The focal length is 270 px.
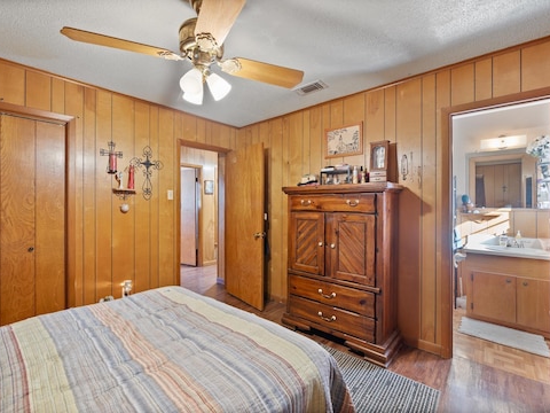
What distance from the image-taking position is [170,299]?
1.68 metres

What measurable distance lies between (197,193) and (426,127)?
4137 mm

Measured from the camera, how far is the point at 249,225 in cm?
349

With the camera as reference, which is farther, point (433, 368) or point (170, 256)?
point (170, 256)

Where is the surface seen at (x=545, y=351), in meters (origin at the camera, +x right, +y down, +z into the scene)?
(2.28, 1.24, 2.66)

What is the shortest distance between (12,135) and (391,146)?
3.32m

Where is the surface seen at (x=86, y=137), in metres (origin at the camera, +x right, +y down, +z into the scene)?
(-1.82, -0.67, 2.42)

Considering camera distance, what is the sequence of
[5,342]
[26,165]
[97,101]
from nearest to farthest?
[5,342] < [26,165] < [97,101]

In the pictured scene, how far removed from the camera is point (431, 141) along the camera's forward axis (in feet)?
8.26

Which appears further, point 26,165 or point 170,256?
point 170,256

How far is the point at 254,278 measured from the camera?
340 cm

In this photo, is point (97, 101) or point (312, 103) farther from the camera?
point (312, 103)

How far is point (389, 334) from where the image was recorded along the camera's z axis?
246 cm

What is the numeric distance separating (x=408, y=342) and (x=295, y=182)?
6.32 ft

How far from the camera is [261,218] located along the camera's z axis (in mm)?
3359

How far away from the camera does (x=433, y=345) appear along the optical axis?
2.51m

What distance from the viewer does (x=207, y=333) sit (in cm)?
129

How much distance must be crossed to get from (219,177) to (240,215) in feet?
3.73

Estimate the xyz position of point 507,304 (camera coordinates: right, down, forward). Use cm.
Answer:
(234, 101, 314)

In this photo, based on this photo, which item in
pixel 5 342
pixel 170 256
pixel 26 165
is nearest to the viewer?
pixel 5 342

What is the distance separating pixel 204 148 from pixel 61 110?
1.63m

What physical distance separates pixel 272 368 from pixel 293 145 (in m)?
2.72

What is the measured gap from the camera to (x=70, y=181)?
2.30 metres
